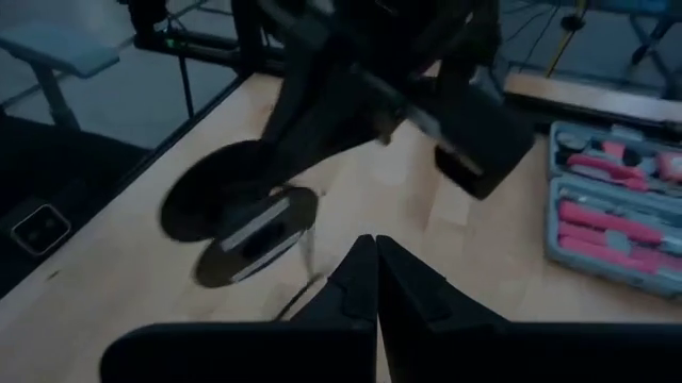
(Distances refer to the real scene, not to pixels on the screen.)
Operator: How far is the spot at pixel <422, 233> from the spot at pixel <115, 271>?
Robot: roughly 33.3 cm
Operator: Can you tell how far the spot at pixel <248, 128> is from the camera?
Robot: roughly 52.9 cm
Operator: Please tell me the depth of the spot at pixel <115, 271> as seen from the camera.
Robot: roughly 35.7 cm
